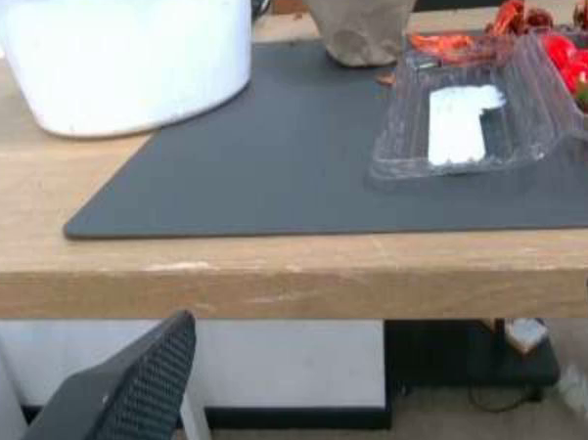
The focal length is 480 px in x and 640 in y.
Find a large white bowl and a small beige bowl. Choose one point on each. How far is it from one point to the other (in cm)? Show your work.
Large white bowl: at (124, 34), depth ≈ 33.3 cm
Small beige bowl: at (362, 1), depth ≈ 40.2 cm
Offset in the image plane ≈ 17.5 cm
Depth offset = 40.2 − 33.3 = 6.9 cm
Straight-line distance = √(offset in the image plane² + depth offset²) = √(17.5² + 6.9²) = 18.8 cm
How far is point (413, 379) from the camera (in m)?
1.165
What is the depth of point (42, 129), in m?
0.398
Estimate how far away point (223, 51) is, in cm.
38.4
